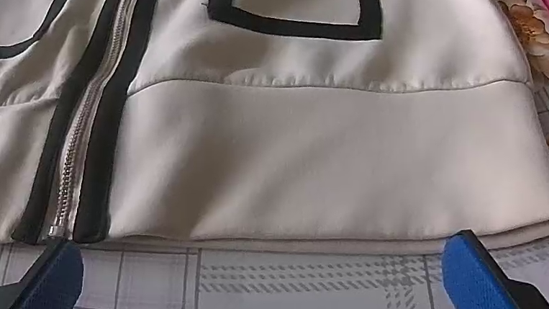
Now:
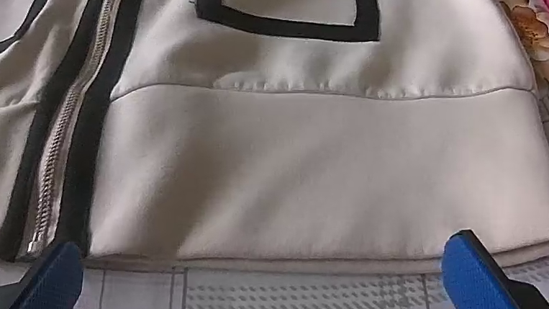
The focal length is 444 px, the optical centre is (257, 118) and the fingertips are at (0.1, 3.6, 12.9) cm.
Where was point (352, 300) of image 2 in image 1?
[357, 279]
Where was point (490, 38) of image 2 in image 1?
[488, 35]
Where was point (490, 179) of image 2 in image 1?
[488, 166]
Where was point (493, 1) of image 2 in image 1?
[492, 0]
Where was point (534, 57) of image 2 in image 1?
[531, 52]
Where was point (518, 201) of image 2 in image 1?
[515, 187]
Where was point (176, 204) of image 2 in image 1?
[191, 189]
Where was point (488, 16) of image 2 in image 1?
[486, 15]
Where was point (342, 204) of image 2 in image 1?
[347, 189]
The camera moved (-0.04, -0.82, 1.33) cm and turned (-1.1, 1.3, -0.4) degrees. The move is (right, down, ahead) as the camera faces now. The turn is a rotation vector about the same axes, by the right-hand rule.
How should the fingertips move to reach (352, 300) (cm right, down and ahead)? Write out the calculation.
In image 1: (357, 279)
Lens distortion: too large to triangulate
Depth ~ 16.4 cm
Right of the camera ~ 3.8 cm
Down from the camera ~ 7.3 cm
From the fingertips = (right, down, depth) - fingertips = (3.8, 7.3, 16.4) - (0.1, 3.6, 12.9) = (3.7, 3.7, 3.5) cm
Would closing now pinch that exact spot? no
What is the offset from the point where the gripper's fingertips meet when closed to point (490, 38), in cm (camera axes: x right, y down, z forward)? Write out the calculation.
In image 1: (488, 35)
Lens distortion: large, but it mostly cancels out here
Without the rotation = (488, 35) rotated by (1.1, -1.3, 0.4) degrees = (477, 29)
Parallax in x = 477 - 490 = -13 px
Pixels from centre = 477 - 257 = 220 px
Depth = (focal length * move right - pixels from centre * move ahead) / parallax = (444 * (-0.04) - 220 * 1.33) / (-13) = (-17.76 - 292.6) / (-13) = -310.36 / (-13) = 23.9 cm
Right of the camera ~ 14.1 cm
Down from the camera ~ -4.8 cm
From the fingertips = (right, down, depth) - fingertips = (14.1, -4.8, 23.9) - (0.1, 3.6, 12.9) = (14.0, -8.4, 11.0) cm
Would closing now pinch that exact spot? no
